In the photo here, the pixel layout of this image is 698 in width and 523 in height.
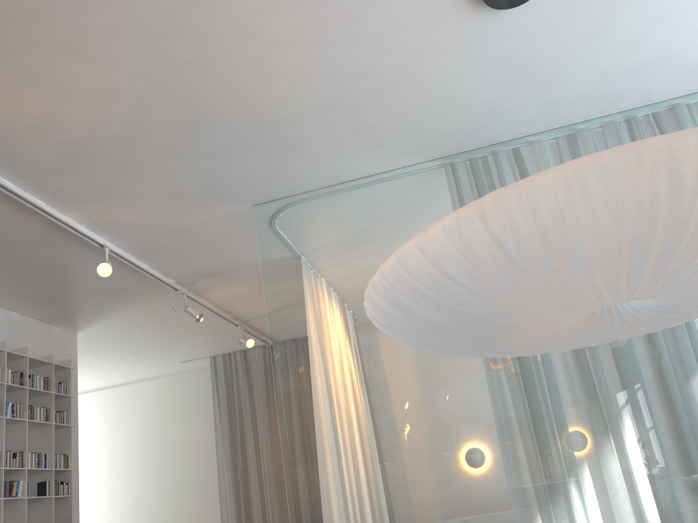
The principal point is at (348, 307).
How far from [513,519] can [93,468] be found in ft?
18.5

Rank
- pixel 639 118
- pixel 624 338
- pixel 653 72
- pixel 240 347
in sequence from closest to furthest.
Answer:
pixel 624 338 → pixel 653 72 → pixel 639 118 → pixel 240 347

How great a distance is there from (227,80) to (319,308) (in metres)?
1.27

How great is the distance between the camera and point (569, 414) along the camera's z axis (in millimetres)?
2853

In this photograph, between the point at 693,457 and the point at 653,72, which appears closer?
the point at 693,457

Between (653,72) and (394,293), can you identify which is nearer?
(394,293)

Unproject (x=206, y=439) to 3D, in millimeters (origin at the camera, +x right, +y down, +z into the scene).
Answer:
(-1588, 1485, 6736)

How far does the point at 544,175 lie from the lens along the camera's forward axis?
124 cm

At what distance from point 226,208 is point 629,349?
2303 millimetres

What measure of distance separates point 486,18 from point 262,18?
0.89m

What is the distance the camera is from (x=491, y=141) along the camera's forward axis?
329cm

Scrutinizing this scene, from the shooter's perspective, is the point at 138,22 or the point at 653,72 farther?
the point at 653,72

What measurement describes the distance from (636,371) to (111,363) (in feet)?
17.1

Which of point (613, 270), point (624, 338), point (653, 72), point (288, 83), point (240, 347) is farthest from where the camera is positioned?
point (240, 347)

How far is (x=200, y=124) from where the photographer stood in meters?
2.77

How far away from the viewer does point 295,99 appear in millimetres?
2704

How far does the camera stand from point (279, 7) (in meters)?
2.19

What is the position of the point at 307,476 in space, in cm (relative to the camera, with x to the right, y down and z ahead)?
(-21, 86, 306)

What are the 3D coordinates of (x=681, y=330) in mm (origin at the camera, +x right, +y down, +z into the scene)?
(1567, 112, 2836)

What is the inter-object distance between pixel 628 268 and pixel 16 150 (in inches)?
103

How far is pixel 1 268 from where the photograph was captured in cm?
385

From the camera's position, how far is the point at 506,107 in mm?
3003

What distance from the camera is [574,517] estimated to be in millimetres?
2730
